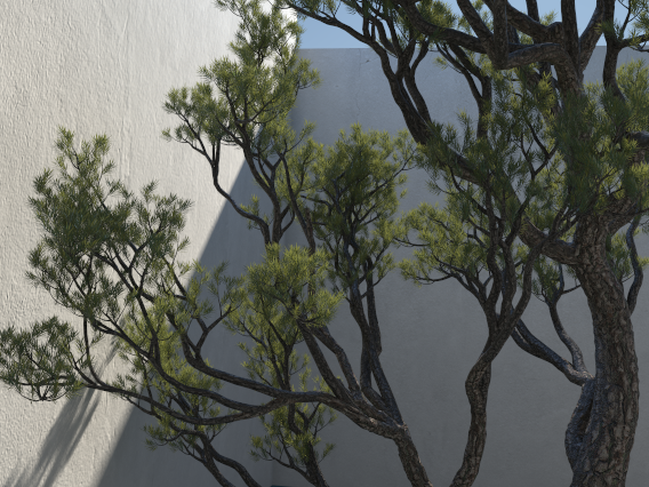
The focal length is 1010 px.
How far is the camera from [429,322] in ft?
20.2

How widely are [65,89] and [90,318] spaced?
1067 mm

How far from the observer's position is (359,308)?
353cm

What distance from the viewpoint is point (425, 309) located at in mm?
6180

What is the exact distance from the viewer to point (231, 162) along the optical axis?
510 cm

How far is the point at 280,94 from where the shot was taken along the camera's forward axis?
2615 millimetres

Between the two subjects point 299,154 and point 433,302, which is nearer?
point 299,154

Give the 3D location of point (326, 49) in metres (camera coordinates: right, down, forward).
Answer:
(0.01, -1.22, 6.42)

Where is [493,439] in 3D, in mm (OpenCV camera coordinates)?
(1000, 1167, 6050)

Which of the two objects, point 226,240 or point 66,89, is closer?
point 66,89

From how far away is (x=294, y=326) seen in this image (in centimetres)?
341

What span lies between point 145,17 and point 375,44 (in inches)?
56.5

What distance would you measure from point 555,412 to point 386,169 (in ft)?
9.06

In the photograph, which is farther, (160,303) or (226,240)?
(226,240)

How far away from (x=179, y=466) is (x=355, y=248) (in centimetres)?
141

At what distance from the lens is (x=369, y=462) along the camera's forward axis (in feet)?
20.2

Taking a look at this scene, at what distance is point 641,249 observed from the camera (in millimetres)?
5987

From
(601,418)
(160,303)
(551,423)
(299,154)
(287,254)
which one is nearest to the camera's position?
(160,303)

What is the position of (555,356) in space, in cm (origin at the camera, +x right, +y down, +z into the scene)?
(81, 39, 358)

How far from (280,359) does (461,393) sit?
2817 mm

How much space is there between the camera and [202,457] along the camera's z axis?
3.42m

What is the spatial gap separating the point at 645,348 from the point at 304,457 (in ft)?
10.3

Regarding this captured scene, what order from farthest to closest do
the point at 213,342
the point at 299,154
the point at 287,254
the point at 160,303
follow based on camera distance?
the point at 213,342 > the point at 299,154 > the point at 287,254 > the point at 160,303
